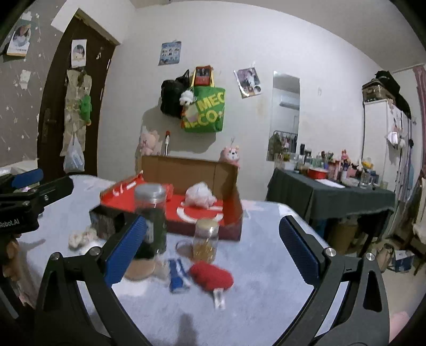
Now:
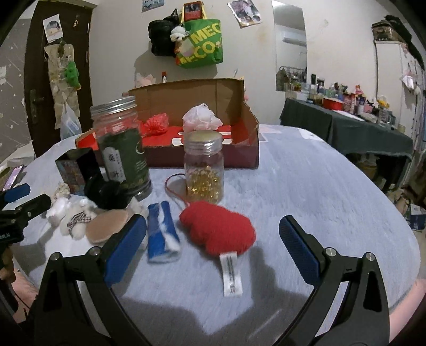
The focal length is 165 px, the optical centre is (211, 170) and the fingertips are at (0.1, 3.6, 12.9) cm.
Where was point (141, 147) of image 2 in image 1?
[165, 223]
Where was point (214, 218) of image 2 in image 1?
[210, 271]
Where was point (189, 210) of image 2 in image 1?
[195, 266]
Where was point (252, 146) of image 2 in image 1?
[236, 228]
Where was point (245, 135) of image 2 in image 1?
[233, 219]
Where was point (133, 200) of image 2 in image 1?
[158, 255]
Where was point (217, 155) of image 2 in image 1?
[215, 236]
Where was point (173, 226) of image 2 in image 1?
[185, 273]
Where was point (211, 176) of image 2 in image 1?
[209, 246]
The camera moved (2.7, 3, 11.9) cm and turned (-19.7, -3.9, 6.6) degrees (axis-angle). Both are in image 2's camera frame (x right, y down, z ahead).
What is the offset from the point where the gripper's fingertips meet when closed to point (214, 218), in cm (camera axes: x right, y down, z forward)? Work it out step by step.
Match in image 1: (210, 271)
Lens distortion: too large to triangulate
Depth ~ 13.3 cm
Right of the camera ~ 0.2 cm
Down from the camera ~ 4.1 cm
Offset = (right, down, depth) - fingertips = (0.2, 4.1, 13.3) - (0.1, 3.6, 12.9) = (0.1, 0.5, 0.4) cm
Would closing now pinch that exact spot? yes
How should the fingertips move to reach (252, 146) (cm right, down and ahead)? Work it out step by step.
Match in image 1: (236, 228)
Lens distortion: too large to triangulate
Depth ~ 22.8 cm
Right of the camera = (x - centre x) * depth / focal length = (252 - 211) * 22.8 / 165 = 5.7 cm
Down from the camera = (y - centre y) * depth / focal length = (146 - 170) * 22.8 / 165 = -3.3 cm
Offset = (right, down, depth) - fingertips = (5.7, -3.3, 22.8) - (0.1, 3.6, 12.9) = (5.6, -6.9, 9.9) cm
Would closing now pinch that exact spot? no
